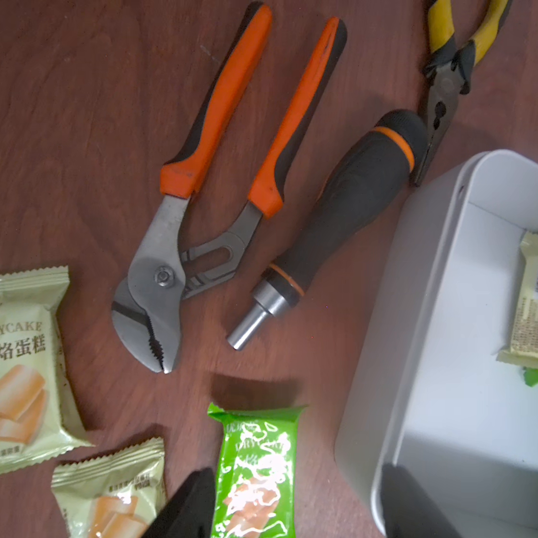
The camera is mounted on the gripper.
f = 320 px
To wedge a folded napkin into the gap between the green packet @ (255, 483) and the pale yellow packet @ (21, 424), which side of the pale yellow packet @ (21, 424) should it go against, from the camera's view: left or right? Right
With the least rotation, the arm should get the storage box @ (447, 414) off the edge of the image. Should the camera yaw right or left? Left
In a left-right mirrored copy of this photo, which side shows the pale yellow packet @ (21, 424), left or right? Right
